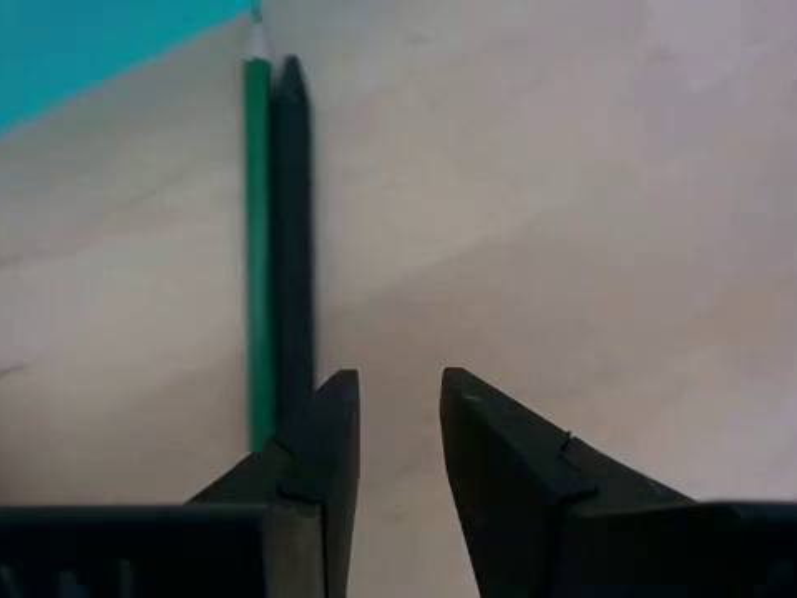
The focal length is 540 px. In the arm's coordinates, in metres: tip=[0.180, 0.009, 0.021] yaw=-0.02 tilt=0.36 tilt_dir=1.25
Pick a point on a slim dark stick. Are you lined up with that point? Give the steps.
Slim dark stick: pixel (293, 118)
Going straight down, the gripper lands at: (370, 375)
Gap right in the image ~ -0.020 m
Gap up in the image ~ 0.067 m
Image right, in the arm's axes = (cos(yaw), sin(yaw)) = (cos(-0.02), sin(-0.02)) = (1.000, -0.020)
Image up, in the arm's axes = (-sin(yaw), cos(yaw)) = (0.020, 1.000)
Move = gap right * image right + gap up * image up = -0.020 * (1.000, -0.020) + 0.067 * (0.020, 1.000) = (-0.019, 0.067) m
Goal = tip + move = (0.180, 0.009) + (-0.019, 0.067) = (0.161, 0.076) m
Length of the move = sqrt((-0.019)**2 + 0.067**2) = 0.070 m
Lined up (within 0.02 m)? 0.070 >= 0.02, so no
